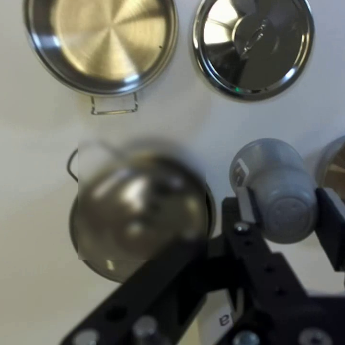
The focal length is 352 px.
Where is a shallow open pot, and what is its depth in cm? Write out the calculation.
Position in the image: (107, 43)
Edges: (37, 57), (171, 57)
Span in the image = 171 - 37 = 134 px
True span: about 9.1 cm
Depth = focal length * true span / span in the image = 352 * 9.1 / 134 = 23.9 cm
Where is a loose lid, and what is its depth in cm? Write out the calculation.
Position in the image: (253, 48)
Edges: (193, 50), (310, 50)
Span in the image = 310 - 193 = 117 px
True span: about 9.5 cm
Depth = focal length * true span / span in the image = 352 * 9.5 / 117 = 28.6 cm
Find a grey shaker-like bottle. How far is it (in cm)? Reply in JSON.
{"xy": [268, 160], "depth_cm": 17.4}
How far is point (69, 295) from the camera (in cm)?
32.6
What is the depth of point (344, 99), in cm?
30.6
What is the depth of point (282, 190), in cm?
15.2
